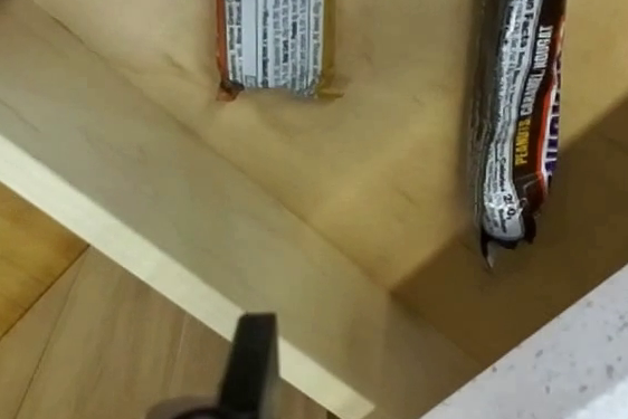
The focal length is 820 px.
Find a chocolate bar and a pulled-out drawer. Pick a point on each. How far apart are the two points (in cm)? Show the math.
Chocolate bar: pixel (520, 78), depth: about 29.6 cm
Pulled-out drawer: pixel (126, 201), depth: about 26.3 cm
Difference across the image: about 14.1 cm
Depth difference = 29.6 - 26.3 = 3.3 cm
Straight-line distance = sqrt(difference across the image^2 + depth difference^2) = sqrt(14.1^2 + 3.3^2) = 14.5 cm
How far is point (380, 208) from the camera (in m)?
0.353
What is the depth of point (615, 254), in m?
0.362
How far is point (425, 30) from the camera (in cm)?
31.1
